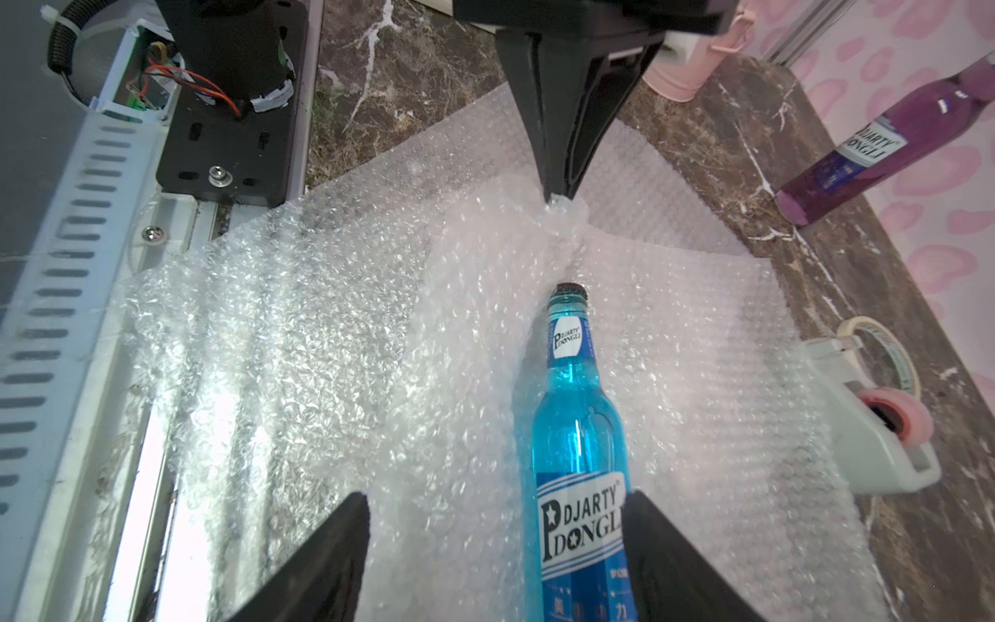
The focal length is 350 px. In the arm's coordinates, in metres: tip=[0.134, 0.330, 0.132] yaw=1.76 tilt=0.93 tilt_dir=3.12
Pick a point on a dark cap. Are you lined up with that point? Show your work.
Dark cap: at (565, 288)
Where the gripper would land if it went straight down: (438, 498)
Error right in the image ≈ 0.070 m
Error up in the image ≈ 0.119 m
Image right, in the arm's axes = (cos(yaw), sin(yaw)) = (cos(1.76), sin(1.76)) = (-0.188, 0.982)
Image up, in the arm's axes = (-sin(yaw), cos(yaw)) = (-0.982, -0.188)
Move = error right × image right + error up × image up = 0.070 × (-0.188, 0.982) + 0.119 × (-0.982, -0.188) = (-0.130, 0.046) m
New position = tip + move = (0.134, 0.330) + (-0.130, 0.046) = (0.004, 0.376) m
Distance to move = √((-0.130)² + 0.046²) = 0.138 m
Lined up (within 0.02 m)? 0.138 ≥ 0.02, so no
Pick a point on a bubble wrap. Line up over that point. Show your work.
Bubble wrap: at (333, 340)
Where the gripper would land if it went straight down: (438, 498)
Error right in the image ≈ -0.073 m
Error up in the image ≈ 0.083 m
Image right, in the arm's axes = (cos(yaw), sin(yaw)) = (cos(1.76), sin(1.76)) = (-0.188, 0.982)
Image up, in the arm's axes = (-sin(yaw), cos(yaw)) = (-0.982, -0.188)
Move = error right × image right + error up × image up = -0.073 × (-0.188, 0.982) + 0.083 × (-0.982, -0.188) = (-0.068, -0.087) m
New position = tip + move = (0.134, 0.330) + (-0.068, -0.087) = (0.066, 0.243) m
Distance to move = √((-0.068)² + (-0.087)²) = 0.110 m
Lined up before the move (within 0.02 m)? 0.110 ≥ 0.02, so no
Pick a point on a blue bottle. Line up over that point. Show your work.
Blue bottle: at (578, 568)
Where the gripper would land if it went straight down: (438, 498)
Error right in the image ≈ 0.063 m
Error up in the image ≈ -0.026 m
Image right, in the arm's axes = (cos(yaw), sin(yaw)) = (cos(1.76), sin(1.76)) = (-0.188, 0.982)
Image up, in the arm's axes = (-sin(yaw), cos(yaw)) = (-0.982, -0.188)
Move = error right × image right + error up × image up = 0.063 × (-0.188, 0.982) + (-0.026) × (-0.982, -0.188) = (0.014, 0.067) m
New position = tip + move = (0.134, 0.330) + (0.014, 0.067) = (0.148, 0.397) m
Distance to move = √(0.014² + 0.067²) = 0.068 m
Lined up before the move (within 0.02 m)? 0.068 ≥ 0.02, so no
